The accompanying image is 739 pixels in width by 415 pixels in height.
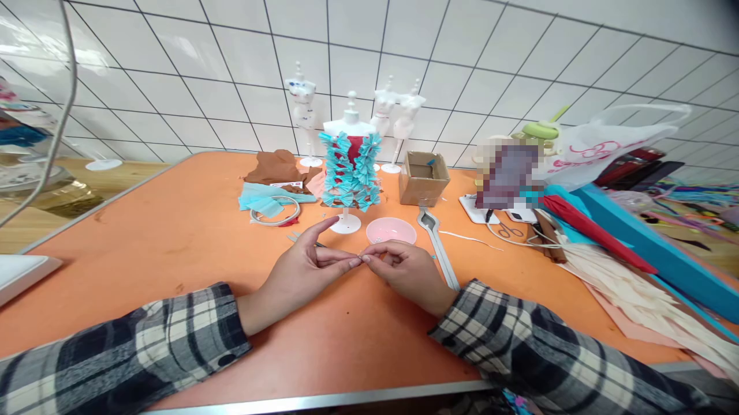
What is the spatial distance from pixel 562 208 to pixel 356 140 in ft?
1.544

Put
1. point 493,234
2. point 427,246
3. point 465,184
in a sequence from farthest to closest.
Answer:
point 465,184, point 493,234, point 427,246

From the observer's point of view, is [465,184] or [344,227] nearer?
[344,227]

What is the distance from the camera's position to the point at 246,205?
0.349 m

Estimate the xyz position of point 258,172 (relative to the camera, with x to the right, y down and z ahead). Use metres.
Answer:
(-0.275, -0.118, 0.423)

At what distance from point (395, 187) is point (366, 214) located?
147mm

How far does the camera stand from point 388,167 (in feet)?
1.772

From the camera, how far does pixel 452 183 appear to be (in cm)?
52.0

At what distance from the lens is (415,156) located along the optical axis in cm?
45.0

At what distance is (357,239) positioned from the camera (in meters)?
0.339

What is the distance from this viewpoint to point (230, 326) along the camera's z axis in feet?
0.534

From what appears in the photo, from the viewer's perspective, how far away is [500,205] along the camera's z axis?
39.5cm

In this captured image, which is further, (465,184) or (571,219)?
(465,184)

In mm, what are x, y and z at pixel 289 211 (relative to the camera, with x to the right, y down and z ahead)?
(-178, 5, 368)

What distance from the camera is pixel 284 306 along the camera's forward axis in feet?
0.582

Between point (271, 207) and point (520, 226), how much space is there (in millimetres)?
548

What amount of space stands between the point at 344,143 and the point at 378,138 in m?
0.046

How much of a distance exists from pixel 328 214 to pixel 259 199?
0.460 feet

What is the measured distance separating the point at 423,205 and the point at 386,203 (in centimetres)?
8.9

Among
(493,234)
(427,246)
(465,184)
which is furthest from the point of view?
(465,184)

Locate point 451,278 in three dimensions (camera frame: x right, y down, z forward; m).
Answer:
(0.124, 0.148, 0.295)

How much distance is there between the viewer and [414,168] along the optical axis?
1.563 feet

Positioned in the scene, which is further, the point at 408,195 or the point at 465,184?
the point at 465,184
